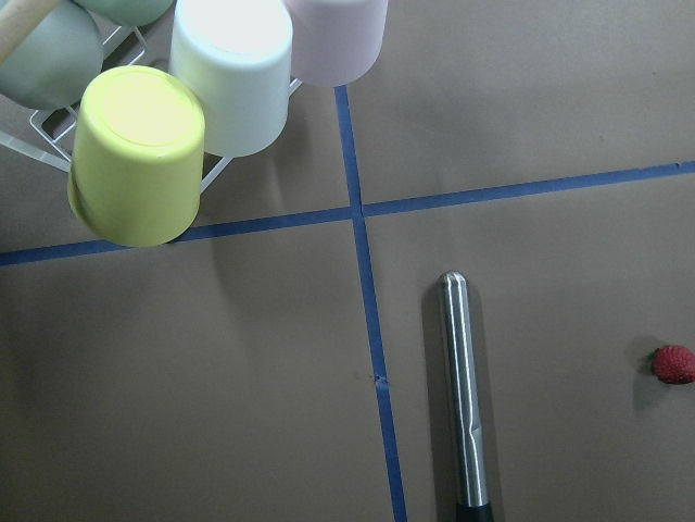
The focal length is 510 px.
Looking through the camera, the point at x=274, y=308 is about 0.391 meters away.
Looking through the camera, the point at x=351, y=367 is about 0.391 meters away.
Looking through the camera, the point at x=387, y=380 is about 0.392 meters away.
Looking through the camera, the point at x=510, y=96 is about 0.406 meters away.
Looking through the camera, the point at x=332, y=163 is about 0.398 meters away.
